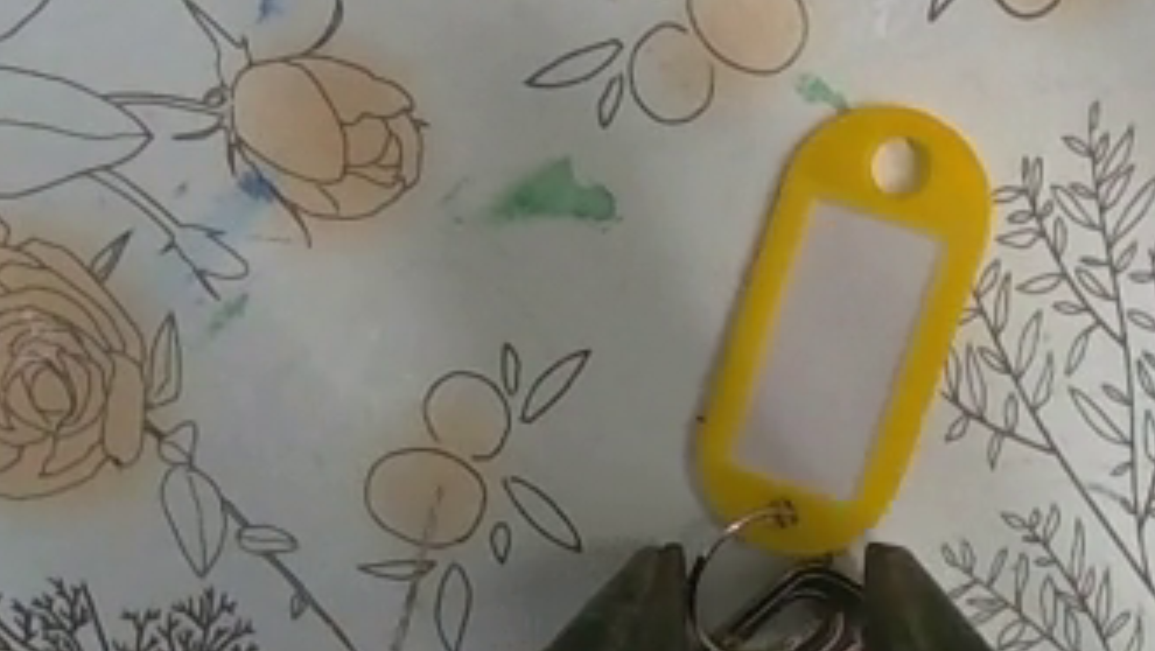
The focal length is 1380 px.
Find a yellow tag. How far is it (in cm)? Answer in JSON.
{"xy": [862, 274], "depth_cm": 14.7}
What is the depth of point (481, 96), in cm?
13.8
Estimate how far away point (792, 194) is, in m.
0.144
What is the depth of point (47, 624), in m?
0.145
